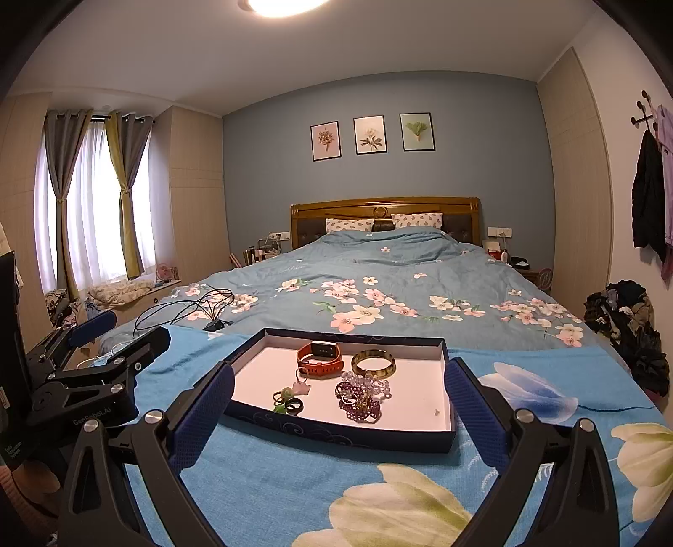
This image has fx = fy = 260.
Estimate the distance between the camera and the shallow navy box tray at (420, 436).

About 19 cm

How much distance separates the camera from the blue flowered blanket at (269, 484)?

About 18 cm

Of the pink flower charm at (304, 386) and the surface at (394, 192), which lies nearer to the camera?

The pink flower charm at (304, 386)

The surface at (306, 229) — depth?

About 248 cm

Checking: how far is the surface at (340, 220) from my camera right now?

About 228 cm

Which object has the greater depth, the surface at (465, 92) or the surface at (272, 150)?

The surface at (272, 150)

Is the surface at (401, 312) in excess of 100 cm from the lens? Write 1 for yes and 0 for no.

0

